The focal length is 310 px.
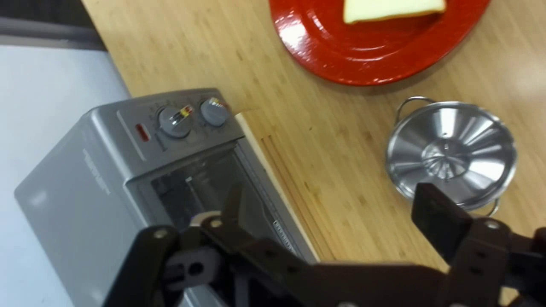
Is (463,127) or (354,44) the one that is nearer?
(463,127)

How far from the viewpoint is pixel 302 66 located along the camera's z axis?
1.395 ft

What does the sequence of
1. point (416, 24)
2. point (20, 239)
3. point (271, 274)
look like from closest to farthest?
point (271, 274) < point (416, 24) < point (20, 239)

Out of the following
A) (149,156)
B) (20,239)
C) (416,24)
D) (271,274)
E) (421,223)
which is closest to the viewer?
(271,274)

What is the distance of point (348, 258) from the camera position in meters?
0.475

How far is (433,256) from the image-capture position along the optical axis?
417 mm

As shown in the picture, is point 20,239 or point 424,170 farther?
point 20,239

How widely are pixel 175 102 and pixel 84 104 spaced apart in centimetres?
33.3

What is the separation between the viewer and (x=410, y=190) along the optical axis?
0.355 meters

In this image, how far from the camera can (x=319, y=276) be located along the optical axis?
81 mm

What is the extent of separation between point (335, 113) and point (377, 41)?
10.5 cm

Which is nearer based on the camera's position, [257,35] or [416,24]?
[416,24]

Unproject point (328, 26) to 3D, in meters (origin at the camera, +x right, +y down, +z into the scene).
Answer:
(0.073, -0.169, 0.410)

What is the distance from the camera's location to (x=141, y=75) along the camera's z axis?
0.580m

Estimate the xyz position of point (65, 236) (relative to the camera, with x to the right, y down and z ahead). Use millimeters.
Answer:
(-244, 96, 369)

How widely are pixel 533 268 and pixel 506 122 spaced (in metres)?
0.303

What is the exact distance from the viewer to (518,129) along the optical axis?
0.347 metres

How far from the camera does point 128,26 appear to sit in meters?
0.571

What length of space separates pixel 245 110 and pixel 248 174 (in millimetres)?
112

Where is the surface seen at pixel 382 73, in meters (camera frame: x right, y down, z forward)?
(0.134, -0.099, 0.382)

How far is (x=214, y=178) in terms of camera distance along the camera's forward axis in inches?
18.06

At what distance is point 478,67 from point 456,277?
0.352 meters

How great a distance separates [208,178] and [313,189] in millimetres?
159
